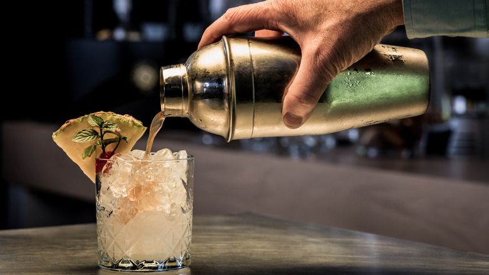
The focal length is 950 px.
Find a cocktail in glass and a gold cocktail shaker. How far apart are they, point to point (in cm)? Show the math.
Cocktail in glass: pixel (145, 211), depth ≈ 75.0 cm
Gold cocktail shaker: pixel (263, 78), depth ≈ 75.1 cm
Difference across the image ≈ 14.0 cm
Depth difference = 75.1 - 75.0 = 0.1 cm
Straight-line distance = √(difference across the image² + depth difference²) = √(14.0² + 0.1²) = 14.0 cm
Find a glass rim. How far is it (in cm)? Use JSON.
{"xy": [141, 160], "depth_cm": 74.9}
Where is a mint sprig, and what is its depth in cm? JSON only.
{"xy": [98, 135], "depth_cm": 76.8}
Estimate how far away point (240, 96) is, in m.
0.74
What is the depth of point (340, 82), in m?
0.77
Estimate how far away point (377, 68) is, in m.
0.78
